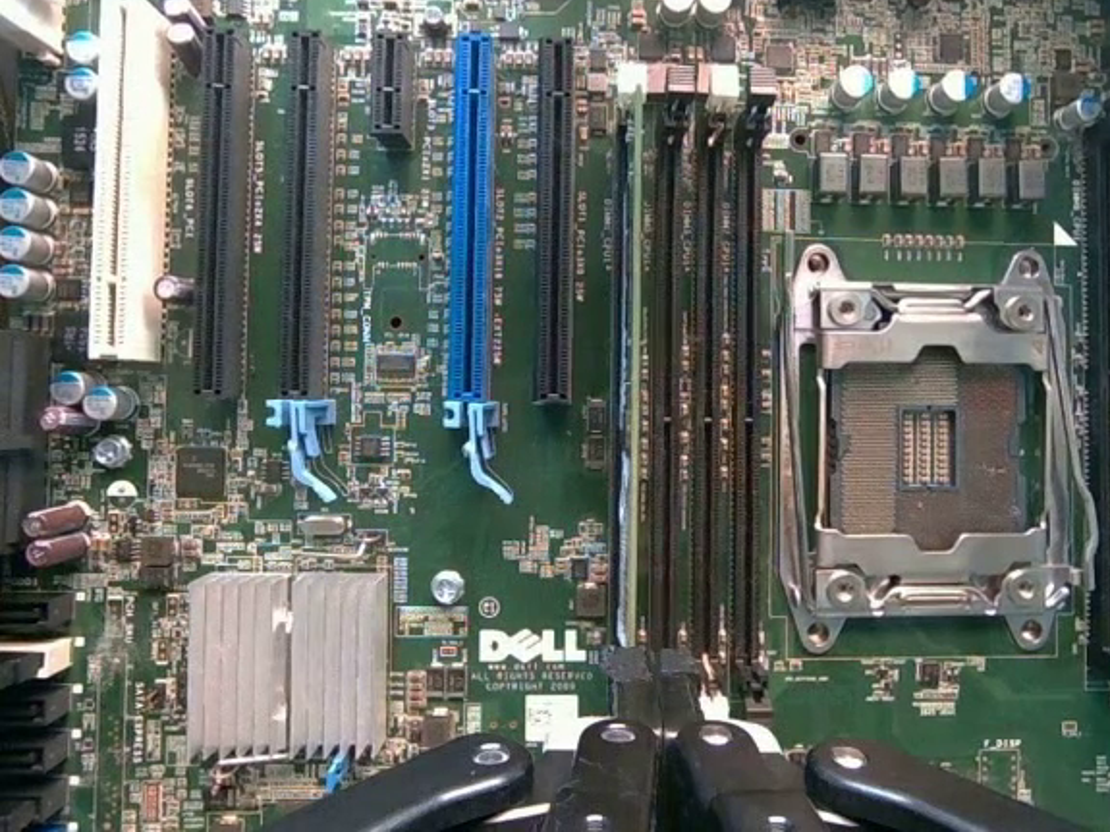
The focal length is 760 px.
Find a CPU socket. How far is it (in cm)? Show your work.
Pixel: (929, 460)
Endpoints: (937, 286), (937, 616)
Apparent size = 616 − 286 = 330 px
Real size ≈ 8.4 cm
Distance = focal length × real size ÷ apparent size = 760 × 8.4 ÷ 330 = 19.3 cm
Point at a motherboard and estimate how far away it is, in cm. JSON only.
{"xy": [522, 292], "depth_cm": 19.5}
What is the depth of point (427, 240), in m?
0.194
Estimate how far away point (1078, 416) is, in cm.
20.0
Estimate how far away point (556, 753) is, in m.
0.096
